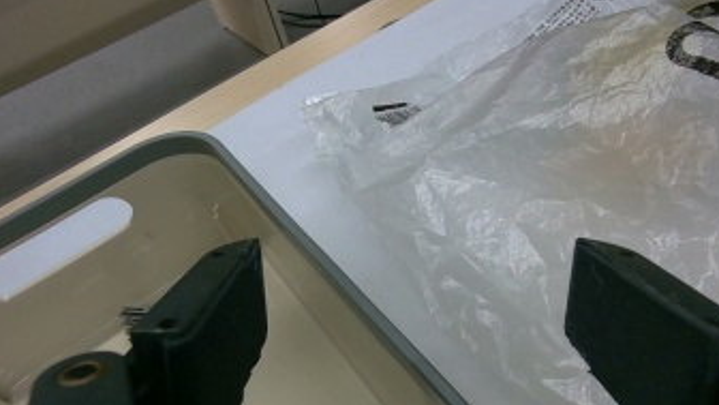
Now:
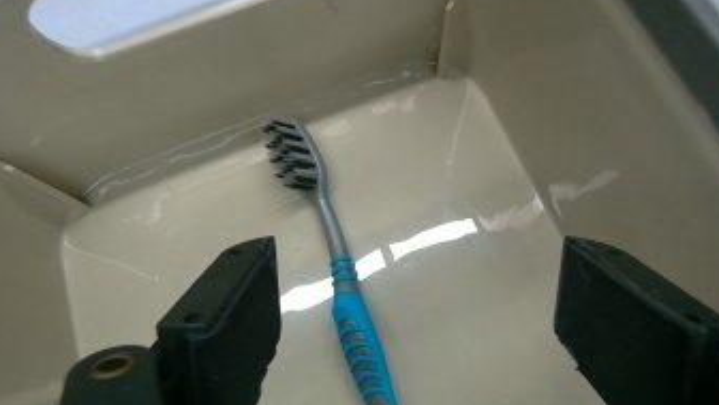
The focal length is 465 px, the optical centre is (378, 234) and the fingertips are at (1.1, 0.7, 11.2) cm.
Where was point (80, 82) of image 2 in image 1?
out of view
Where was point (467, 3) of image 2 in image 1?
[227, 212]
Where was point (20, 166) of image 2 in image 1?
out of view
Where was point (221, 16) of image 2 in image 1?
[80, 257]
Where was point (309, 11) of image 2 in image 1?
[136, 242]
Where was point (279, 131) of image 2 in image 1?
[128, 314]
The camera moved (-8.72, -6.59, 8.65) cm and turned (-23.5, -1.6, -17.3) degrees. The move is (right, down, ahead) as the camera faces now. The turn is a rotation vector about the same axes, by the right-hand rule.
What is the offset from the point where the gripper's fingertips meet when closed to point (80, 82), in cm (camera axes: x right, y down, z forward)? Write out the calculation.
In image 1: out of view, so can't triangulate
Estimated depth: about 14.3 cm
Right of the camera = (x - centre x) * depth / focal length = (80 - 378) * 14.3 / 465 = -9.2 cm
Down from the camera = (y - centre y) * depth / focal length = (82 - 234) * 14.3 / 465 = -4.7 cm
Offset = (right, down, depth) - fingertips = (-9.2, -4.7, 14.3) - (1.1, 0.7, 11.2) = (-10.3, -5.4, 3.1) cm
Would the fingertips close on that exact spot? no
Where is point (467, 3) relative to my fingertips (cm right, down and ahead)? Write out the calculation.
In image 1: (227, 212)
Lens distortion: small
Corrected for the turn = (227, 212) rotated by (23.5, 1.6, 17.3) degrees = (268, -41)
Shift in x = 268 - 467 = -199 px
Pixels from centre = 268 - 378 = -110 px
Depth = (focal length * move right - pixels from centre * move ahead) / shift = (465 * (-8.72) - (-110) * 8.65) / (-199) = (-4054.8 - (-951.5)) / (-199) = -3103.3 / (-199) = 15.6 cm
Right of the camera = (x - centre x) * depth / focal length = (467 - 378) * 15.6 / 465 = 3.0 cm
Down from the camera = (y - centre y) * depth / focal length = (3 - 234) * 15.6 / 465 = -7.7 cm
Offset = (right, down, depth) - fingertips = (3.0, -7.7, 15.6) - (1.1, 0.7, 11.2) = (1.9, -8.4, 4.4) cm
Would the fingertips close on that exact spot? no
